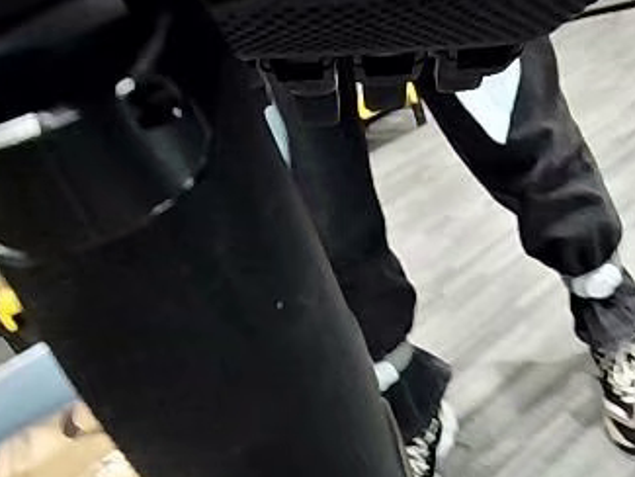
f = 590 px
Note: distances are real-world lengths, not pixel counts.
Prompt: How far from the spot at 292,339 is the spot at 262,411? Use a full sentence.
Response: The direct distance between the spot at 262,411 and the spot at 292,339 works out to 9 mm.

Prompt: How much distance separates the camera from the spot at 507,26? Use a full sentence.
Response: In camera coordinates, the spot at 507,26 has a depth of 68 mm.

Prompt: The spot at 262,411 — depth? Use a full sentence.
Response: In this image, the depth of the spot at 262,411 is roughly 68 mm.

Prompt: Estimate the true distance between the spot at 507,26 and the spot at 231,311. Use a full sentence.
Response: The 3D distance between the spot at 507,26 and the spot at 231,311 comes to 45 mm.

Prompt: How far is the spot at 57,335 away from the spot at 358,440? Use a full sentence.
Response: As the crow flies, the spot at 57,335 to the spot at 358,440 is 40 mm.

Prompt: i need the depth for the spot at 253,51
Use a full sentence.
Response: The picture puts the spot at 253,51 at a depth of 72 mm.

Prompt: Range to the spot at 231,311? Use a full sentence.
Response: The spot at 231,311 lies at roughly 62 mm from the camera.

